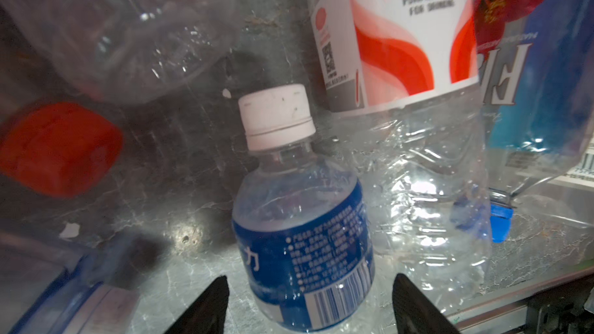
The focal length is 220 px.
Given the small blue-labelled bottle located at (x=301, y=239) and the red-and-white labelled bottle located at (x=396, y=42), the closer one to the gripper is the small blue-labelled bottle.
